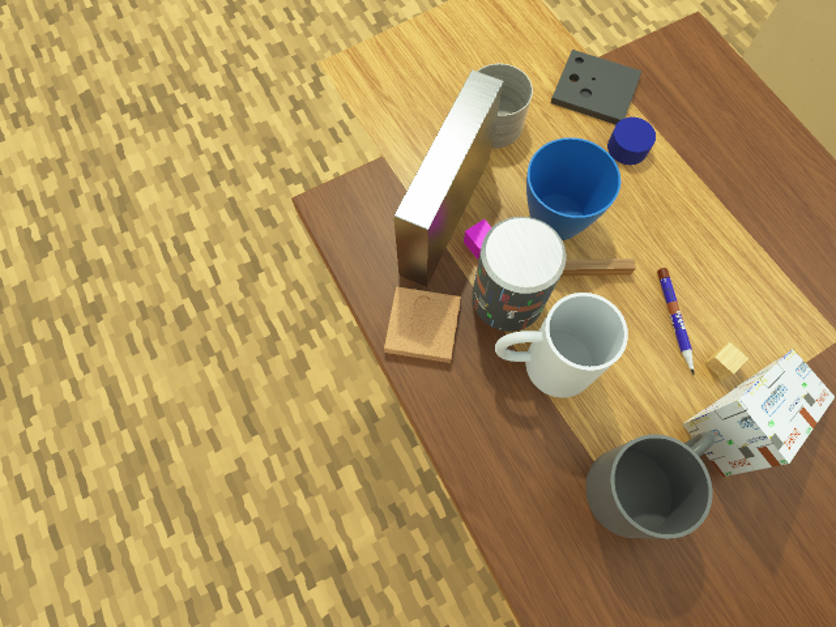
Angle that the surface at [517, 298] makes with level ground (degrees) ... 89
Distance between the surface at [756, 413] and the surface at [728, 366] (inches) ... 4.0
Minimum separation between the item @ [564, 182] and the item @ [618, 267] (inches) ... 1.0
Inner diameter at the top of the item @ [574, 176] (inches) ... 3.4
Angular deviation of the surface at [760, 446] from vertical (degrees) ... 0
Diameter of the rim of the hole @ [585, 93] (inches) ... 0.5
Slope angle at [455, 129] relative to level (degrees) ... 0
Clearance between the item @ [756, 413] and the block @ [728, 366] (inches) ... 0.5
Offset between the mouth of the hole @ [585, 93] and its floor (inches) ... 0.2
